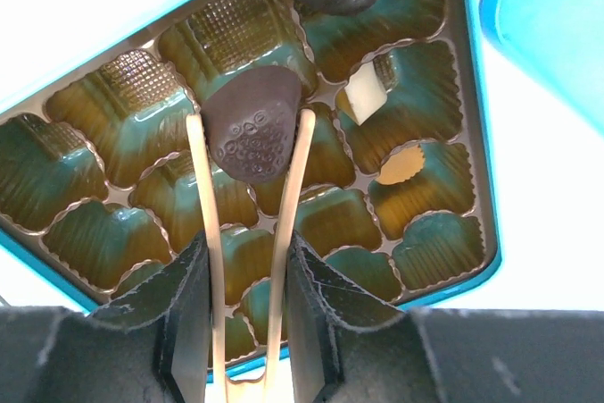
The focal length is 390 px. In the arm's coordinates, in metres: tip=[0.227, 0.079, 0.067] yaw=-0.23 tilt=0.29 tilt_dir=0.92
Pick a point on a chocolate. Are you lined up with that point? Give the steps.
Chocolate: pixel (248, 112)
Where the gripper would land: (243, 200)
Offset right in the image ≈ -0.003 m
Offset up in the image ≈ 0.059 m
Image right, in the arm's axes = (cos(yaw), sin(yaw)) = (cos(-0.23), sin(-0.23)) = (0.974, -0.228)
Image up, in the arm's axes = (-sin(yaw), cos(yaw)) = (0.228, 0.974)
Move = offset right * image right + offset up * image up = -0.003 * (0.974, -0.228) + 0.059 * (0.228, 0.974) = (0.011, 0.058) m
New position = tip + move = (0.227, 0.079) + (0.011, 0.058) = (0.238, 0.137) m
Length of the move = sqrt(0.011^2 + 0.058^2) = 0.059 m
Lined up (within 0.02 m)? 0.059 >= 0.02, so no
